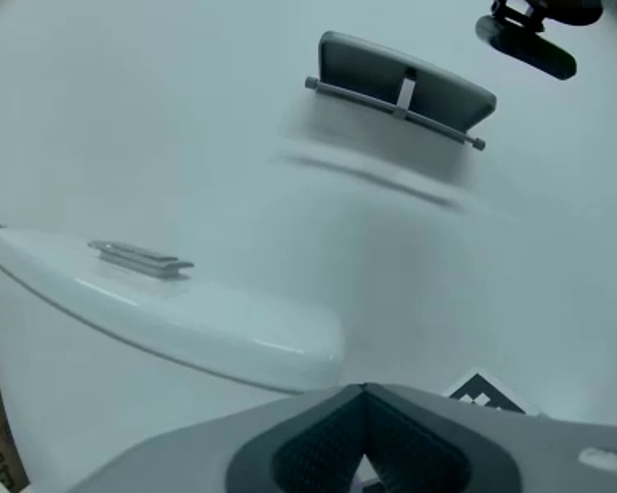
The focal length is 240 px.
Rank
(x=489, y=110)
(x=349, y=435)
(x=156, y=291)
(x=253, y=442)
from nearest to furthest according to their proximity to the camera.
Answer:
(x=253, y=442) → (x=349, y=435) → (x=156, y=291) → (x=489, y=110)

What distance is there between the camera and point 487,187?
0.365 m

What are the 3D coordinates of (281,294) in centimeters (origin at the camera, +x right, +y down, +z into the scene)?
(-4.3, 7.6, 38.2)

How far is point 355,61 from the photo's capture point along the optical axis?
1.067 ft

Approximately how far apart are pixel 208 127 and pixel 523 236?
61.4 centimetres

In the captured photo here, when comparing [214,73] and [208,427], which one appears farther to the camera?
[214,73]

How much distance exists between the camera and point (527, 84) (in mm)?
363

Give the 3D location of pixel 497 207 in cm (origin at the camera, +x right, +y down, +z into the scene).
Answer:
(34.2, -7.9, 36.2)

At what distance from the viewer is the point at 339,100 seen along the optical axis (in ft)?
1.281

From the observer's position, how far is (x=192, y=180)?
0.401m

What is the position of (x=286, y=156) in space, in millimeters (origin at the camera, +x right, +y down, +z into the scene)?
(-38, -146, 392)

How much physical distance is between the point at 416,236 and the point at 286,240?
0.693 ft

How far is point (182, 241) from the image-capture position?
39.7cm

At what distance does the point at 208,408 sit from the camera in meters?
0.123

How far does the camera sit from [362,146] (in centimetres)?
38.4

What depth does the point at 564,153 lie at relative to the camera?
13.80 inches

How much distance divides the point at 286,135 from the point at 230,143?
3.75 inches

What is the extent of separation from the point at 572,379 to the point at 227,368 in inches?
29.42

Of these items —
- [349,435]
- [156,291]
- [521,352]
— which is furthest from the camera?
[521,352]

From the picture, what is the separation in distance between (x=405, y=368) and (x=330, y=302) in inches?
6.98

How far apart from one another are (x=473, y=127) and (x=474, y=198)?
143mm

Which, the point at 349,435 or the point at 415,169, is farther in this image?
the point at 415,169

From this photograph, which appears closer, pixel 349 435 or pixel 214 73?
pixel 349 435
